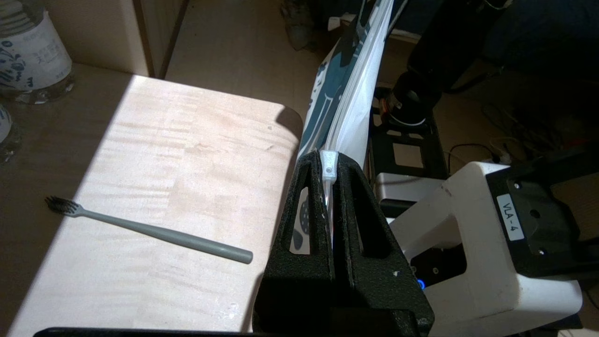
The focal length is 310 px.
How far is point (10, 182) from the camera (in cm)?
26.5
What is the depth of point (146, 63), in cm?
34.5
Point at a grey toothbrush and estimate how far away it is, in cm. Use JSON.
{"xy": [149, 229], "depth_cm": 26.9}
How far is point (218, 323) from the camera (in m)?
0.249
